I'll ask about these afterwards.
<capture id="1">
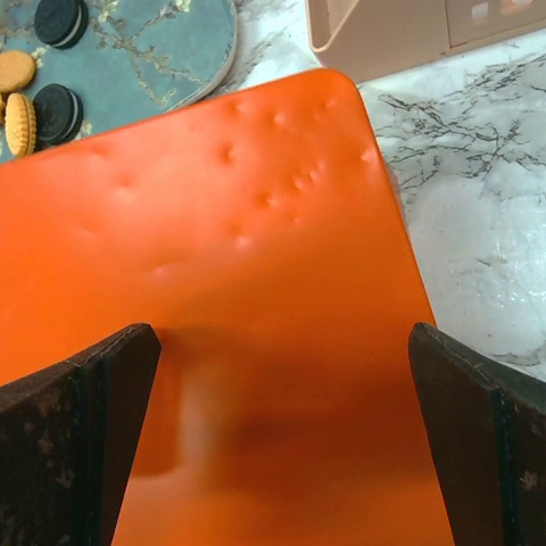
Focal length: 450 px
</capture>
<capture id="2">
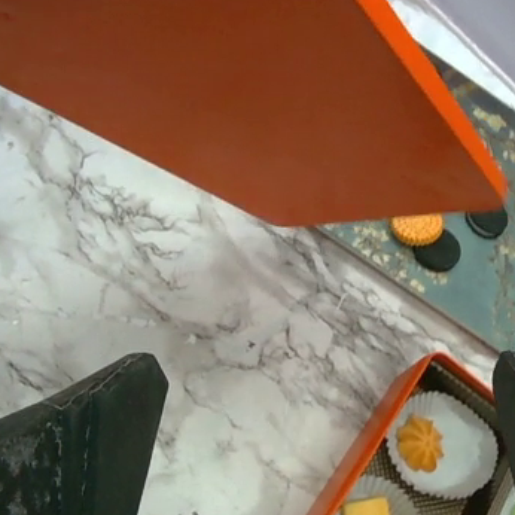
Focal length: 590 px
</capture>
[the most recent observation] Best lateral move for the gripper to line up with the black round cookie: right.
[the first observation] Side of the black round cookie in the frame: left.
